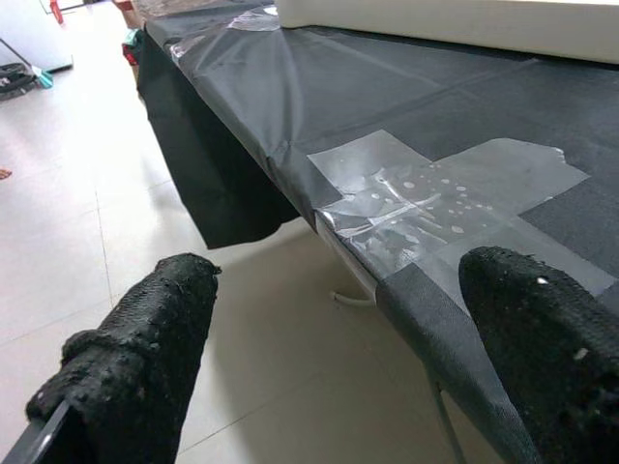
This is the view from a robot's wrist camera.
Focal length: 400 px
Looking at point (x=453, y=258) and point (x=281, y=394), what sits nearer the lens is point (x=453, y=258).
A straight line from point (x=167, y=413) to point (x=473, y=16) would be 0.364 metres long.
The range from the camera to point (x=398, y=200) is 0.192 metres.
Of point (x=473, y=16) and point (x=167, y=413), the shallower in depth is point (x=167, y=413).
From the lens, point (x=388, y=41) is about 0.383 metres away.
